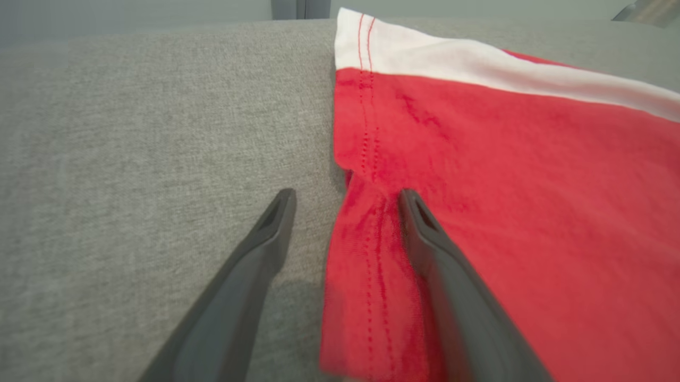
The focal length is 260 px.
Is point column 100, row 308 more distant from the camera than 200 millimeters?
No.
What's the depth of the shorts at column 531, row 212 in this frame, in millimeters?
104 millimeters.
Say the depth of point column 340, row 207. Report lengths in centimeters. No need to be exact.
10 centimeters.
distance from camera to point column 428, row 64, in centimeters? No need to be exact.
13 centimeters.
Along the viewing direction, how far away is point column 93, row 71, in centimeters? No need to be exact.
11 centimeters.
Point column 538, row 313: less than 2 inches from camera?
No.
